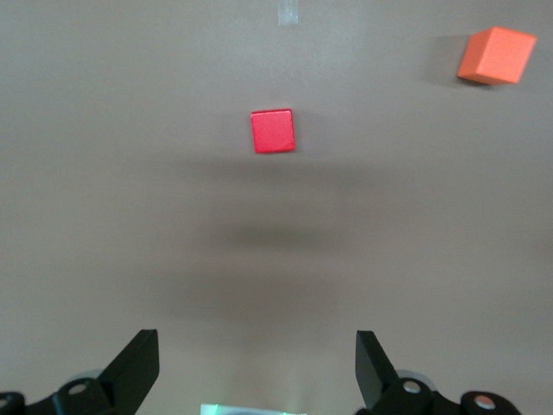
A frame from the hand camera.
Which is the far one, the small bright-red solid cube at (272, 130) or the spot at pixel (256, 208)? the spot at pixel (256, 208)
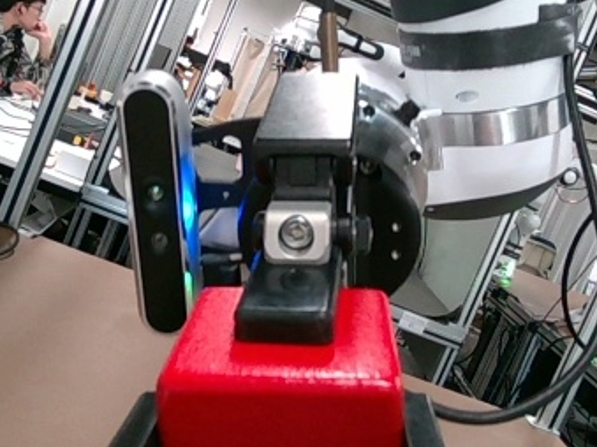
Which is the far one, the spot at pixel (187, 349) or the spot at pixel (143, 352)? the spot at pixel (143, 352)
